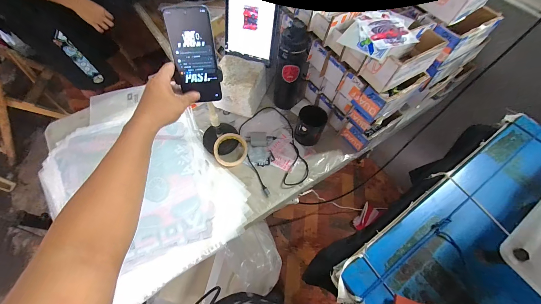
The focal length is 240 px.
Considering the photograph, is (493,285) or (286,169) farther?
(286,169)

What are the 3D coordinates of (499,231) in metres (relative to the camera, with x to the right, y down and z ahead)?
(0.411, 0.142, 0.423)

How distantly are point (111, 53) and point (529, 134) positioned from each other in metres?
1.96

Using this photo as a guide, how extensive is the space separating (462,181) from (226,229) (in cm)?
53.2

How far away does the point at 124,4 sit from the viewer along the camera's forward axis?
135.7 cm

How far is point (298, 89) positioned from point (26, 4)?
5.171 feet

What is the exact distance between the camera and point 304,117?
2.185ft

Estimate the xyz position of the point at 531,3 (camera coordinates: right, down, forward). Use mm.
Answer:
(710, -404, 641)

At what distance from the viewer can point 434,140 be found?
106.3cm

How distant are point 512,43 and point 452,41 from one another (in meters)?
0.37

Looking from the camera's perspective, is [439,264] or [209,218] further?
[209,218]

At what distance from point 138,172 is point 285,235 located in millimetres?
1125

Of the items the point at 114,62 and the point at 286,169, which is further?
the point at 114,62

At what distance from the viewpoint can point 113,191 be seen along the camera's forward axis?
31.6cm

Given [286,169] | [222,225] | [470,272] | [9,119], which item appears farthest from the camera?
[9,119]

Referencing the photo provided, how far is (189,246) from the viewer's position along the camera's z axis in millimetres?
555

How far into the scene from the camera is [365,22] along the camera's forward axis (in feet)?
1.58

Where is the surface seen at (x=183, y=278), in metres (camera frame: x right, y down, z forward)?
(-0.296, 0.432, 0.801)

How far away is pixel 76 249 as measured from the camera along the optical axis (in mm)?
257

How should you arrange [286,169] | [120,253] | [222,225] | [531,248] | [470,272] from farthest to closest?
[286,169] > [222,225] > [470,272] > [531,248] > [120,253]

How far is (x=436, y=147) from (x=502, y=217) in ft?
2.29

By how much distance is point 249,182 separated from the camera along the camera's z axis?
2.162 feet

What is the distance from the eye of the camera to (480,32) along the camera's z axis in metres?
0.53
